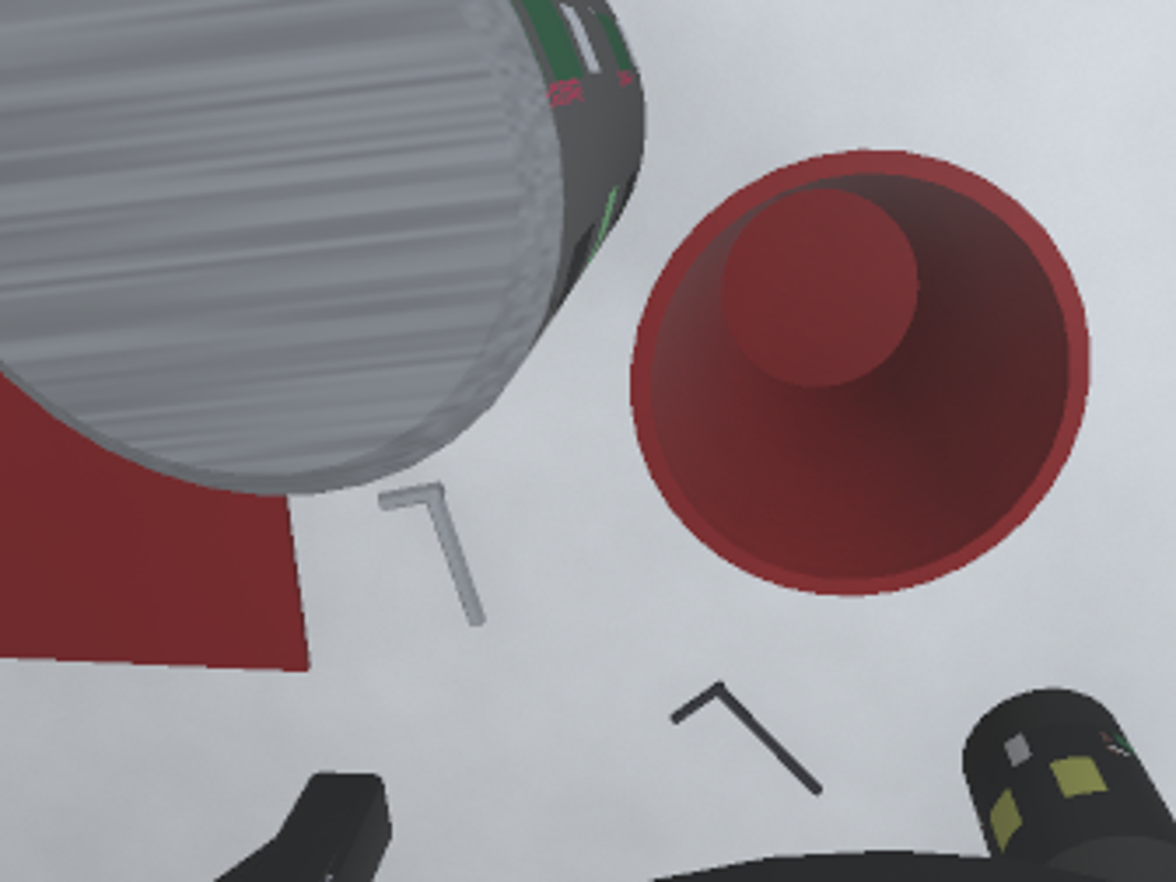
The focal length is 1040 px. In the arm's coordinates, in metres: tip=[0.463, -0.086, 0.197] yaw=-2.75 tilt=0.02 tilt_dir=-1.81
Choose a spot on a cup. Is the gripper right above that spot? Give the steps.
Cup: pixel (859, 372)
Where the gripper would land: (772, 453)
Offset right in the picture: about 0.019 m
Offset up in the picture: about 0.019 m
Picture right, in the arm's axes = (cos(yaw), sin(yaw)) = (cos(-2.75), sin(-2.75)) = (-0.924, -0.382)
Picture up, in the arm's axes = (-sin(yaw), cos(yaw)) = (0.382, -0.924)
Move = offset right * picture right + offset up * picture up = 0.019 * (-0.924, -0.382) + 0.019 * (0.382, -0.924) = (-0.010, -0.025) m
Goal = tip + move = (0.463, -0.086) + (-0.010, -0.025) = (0.453, -0.111) m
Distance to move = sqrt((-0.010)^2 + (-0.025)^2) = 0.027 m
Lined up (within 0.02 m)? 0.027 >= 0.02, so no
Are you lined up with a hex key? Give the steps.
Hex key: pixel (754, 726)
Where the gripper would land: (772, 453)
Offset right in the picture: about -0.003 m
Offset up in the picture: about -0.073 m
Picture right, in the arm's axes = (cos(yaw), sin(yaw)) = (cos(-2.75), sin(-2.75)) = (-0.924, -0.382)
Picture up, in the arm's axes = (-sin(yaw), cos(yaw)) = (0.382, -0.924)
Move = offset right * picture right + offset up * picture up = -0.003 * (-0.924, -0.382) + (-0.073) * (0.382, -0.924) = (-0.025, 0.069) m
Goal = tip + move = (0.463, -0.086) + (-0.025, 0.069) = (0.438, -0.017) m
Distance to move = sqrt((-0.025)^2 + 0.069^2) = 0.073 m
Lined up (within 0.02 m)? 0.073 >= 0.02, so no
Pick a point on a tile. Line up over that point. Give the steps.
Tile: pixel (106, 540)
Where the gripper would land: (772, 453)
Offset right in the picture: about -0.155 m
Offset up in the picture: about -0.022 m
Picture right, in the arm's axes = (cos(yaw), sin(yaw)) = (cos(-2.75), sin(-2.75)) = (-0.924, -0.382)
Picture up, in the arm's axes = (-sin(yaw), cos(yaw)) = (0.382, -0.924)
Move = offset right * picture right + offset up * picture up = -0.155 * (-0.924, -0.382) + (-0.022) * (0.382, -0.924) = (0.135, 0.080) m
Goal = tip + move = (0.463, -0.086) + (0.135, 0.080) = (0.598, -0.006) m
Distance to move = sqrt(0.135^2 + 0.080^2) = 0.157 m
Lined up already (within 0.02 m)? 0.157 >= 0.02, so no
